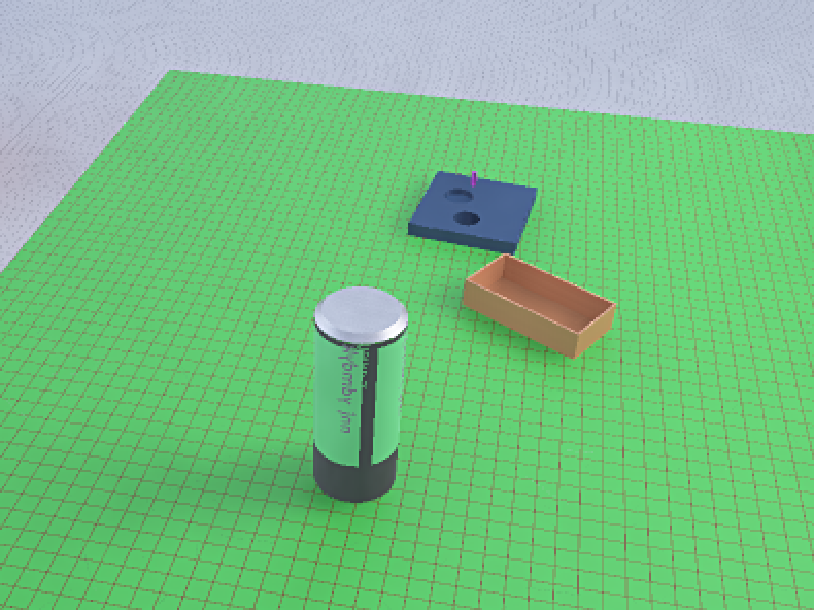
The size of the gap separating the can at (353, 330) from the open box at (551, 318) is 17.7 cm.
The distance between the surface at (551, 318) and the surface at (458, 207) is 16.2 cm.
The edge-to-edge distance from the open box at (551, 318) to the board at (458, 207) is 3.6 cm.
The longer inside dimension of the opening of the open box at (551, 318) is 10.0 cm.
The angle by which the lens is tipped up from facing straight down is 55 degrees.
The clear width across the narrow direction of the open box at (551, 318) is 5.0 cm.
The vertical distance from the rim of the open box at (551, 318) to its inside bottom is 2.2 cm.
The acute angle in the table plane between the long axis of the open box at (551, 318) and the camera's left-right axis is 39 degrees.
